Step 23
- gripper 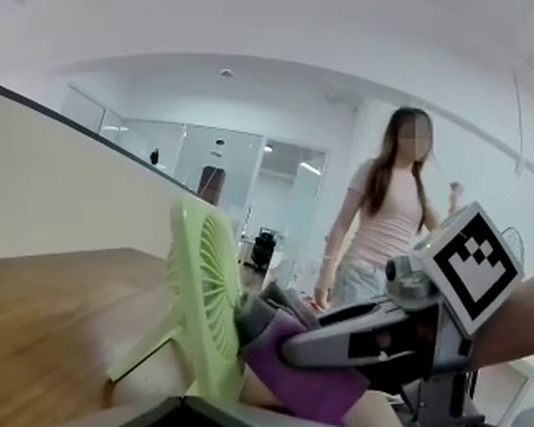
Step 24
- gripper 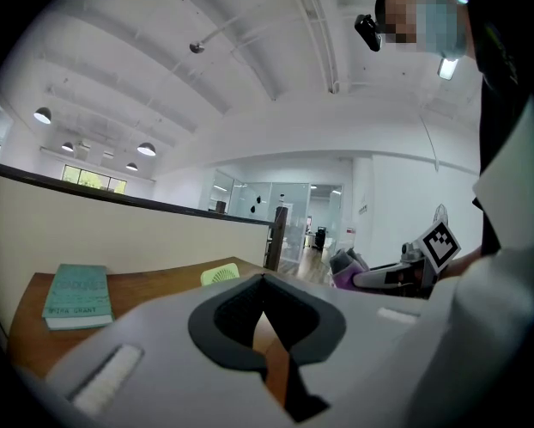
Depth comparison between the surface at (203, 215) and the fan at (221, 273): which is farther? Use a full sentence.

Comparing the fan at (221, 273) and the surface at (203, 215), the more distant object is the surface at (203, 215).

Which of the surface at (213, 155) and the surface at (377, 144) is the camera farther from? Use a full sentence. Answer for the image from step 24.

Of the two, the surface at (213, 155) and the surface at (377, 144), the farther is the surface at (213, 155).

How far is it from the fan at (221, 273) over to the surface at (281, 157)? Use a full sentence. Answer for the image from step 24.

The surface at (281, 157) lies at a distance from the fan at (221, 273) of about 228.8cm.

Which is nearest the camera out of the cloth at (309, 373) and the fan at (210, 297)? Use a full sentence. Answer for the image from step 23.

Comparing the cloth at (309, 373) and the fan at (210, 297), the smaller distance from the camera belongs to the fan.

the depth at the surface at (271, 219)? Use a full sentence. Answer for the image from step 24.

In camera coordinates, the surface at (271, 219) has a depth of 418.2cm.

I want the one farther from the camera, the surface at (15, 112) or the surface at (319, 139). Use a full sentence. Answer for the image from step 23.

Of the pair the surface at (15, 112) and the surface at (319, 139), the one farther out is the surface at (319, 139).

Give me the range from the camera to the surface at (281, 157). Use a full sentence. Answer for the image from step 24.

The surface at (281, 157) appears at a camera distance of 222.8cm.

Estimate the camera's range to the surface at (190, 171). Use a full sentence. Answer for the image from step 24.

The camera is separated from the surface at (190, 171) by 353.8cm.

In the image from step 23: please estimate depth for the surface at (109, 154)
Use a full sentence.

From the lens, the surface at (109, 154) is about 51.5cm away.

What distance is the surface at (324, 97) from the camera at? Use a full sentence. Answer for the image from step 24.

From where the picture was taken, the surface at (324, 97) is about 187.2cm away.

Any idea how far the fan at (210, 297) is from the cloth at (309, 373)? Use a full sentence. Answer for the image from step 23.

Measured point to point, the fan at (210, 297) and the cloth at (309, 373) are 11.4cm apart.

